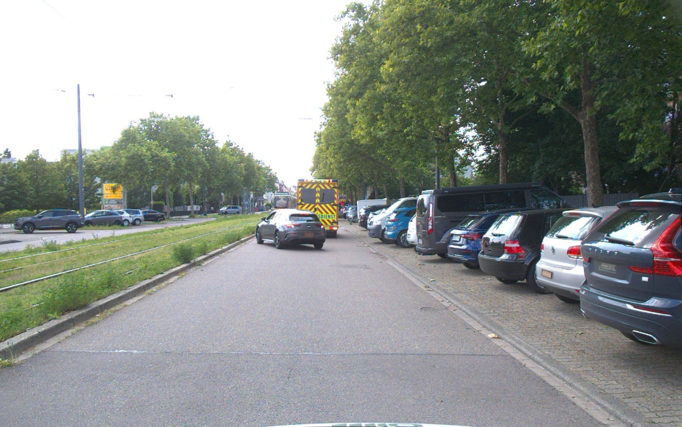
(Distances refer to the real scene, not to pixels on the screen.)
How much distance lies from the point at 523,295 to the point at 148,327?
6.25 m

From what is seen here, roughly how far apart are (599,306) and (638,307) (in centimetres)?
64

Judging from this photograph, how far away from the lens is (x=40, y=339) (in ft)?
20.9

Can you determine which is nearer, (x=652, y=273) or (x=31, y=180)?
(x=652, y=273)

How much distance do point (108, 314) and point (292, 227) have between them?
1309cm

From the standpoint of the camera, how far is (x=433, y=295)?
34.3 ft

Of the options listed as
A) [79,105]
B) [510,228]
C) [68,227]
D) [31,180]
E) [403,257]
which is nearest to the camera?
[510,228]

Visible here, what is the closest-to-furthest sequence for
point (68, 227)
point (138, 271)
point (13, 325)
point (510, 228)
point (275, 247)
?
point (13, 325) → point (510, 228) → point (138, 271) → point (275, 247) → point (68, 227)

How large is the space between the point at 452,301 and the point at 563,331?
2.75 metres

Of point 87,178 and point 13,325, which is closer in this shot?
point 13,325

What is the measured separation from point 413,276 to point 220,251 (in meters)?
7.62

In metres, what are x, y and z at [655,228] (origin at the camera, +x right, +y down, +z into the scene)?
(2.70, 0.15, 5.01)

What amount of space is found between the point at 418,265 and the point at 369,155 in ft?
152

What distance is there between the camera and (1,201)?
45.8 metres

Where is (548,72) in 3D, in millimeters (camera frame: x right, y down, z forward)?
(5039, -3254, 14275)

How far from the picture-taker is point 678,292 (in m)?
4.83

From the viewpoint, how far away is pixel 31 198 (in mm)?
53535

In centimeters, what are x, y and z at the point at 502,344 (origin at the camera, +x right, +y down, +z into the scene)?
(182, 150, 674)

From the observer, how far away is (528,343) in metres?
6.61

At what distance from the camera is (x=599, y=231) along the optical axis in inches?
241

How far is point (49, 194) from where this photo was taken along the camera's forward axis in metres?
53.6

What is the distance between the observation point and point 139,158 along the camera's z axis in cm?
5514
